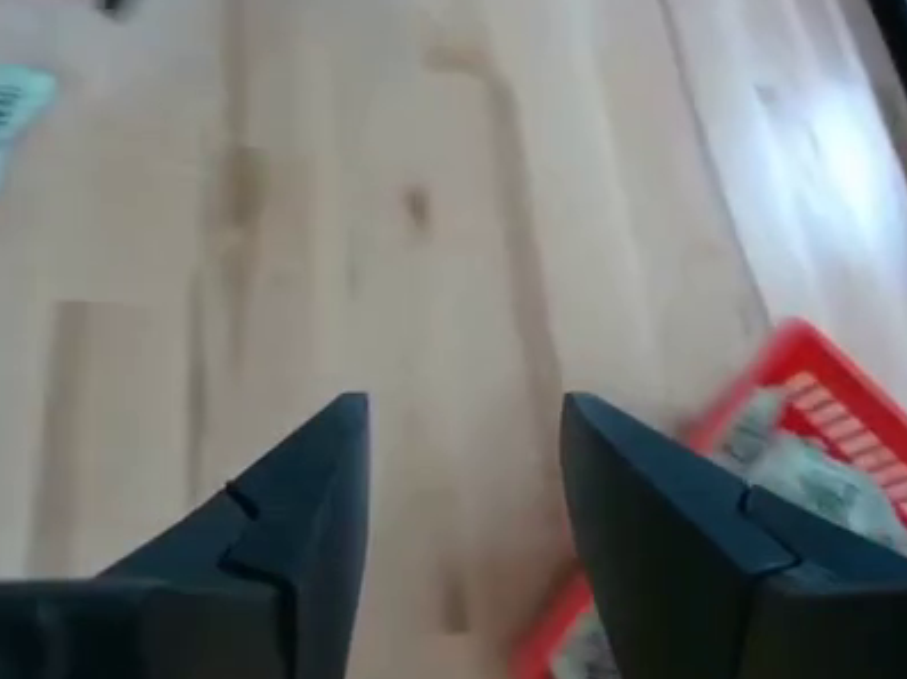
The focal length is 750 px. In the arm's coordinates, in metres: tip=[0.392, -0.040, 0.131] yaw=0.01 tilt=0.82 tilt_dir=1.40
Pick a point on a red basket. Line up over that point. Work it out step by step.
Red basket: at (844, 412)
Going straight down, the gripper lands at: (358, 555)
Gap right in the image: about 0.156 m
Gap up in the image: about 0.044 m
Image right, in the arm's axes = (cos(yaw), sin(yaw)) = (cos(0.01), sin(0.01)) = (1.000, 0.010)
Image up, in the arm's axes = (-sin(yaw), cos(yaw)) = (-0.010, 1.000)
Move = gap right * image right + gap up * image up = 0.156 * (1.000, 0.010) + 0.044 * (-0.010, 1.000) = (0.156, 0.046) m
Goal = tip + move = (0.392, -0.040) + (0.156, 0.046) = (0.548, 0.006) m
Distance to move = sqrt(0.156^2 + 0.046^2) = 0.163 m
Lined up already (within 0.02 m)? 0.163 >= 0.02, so no
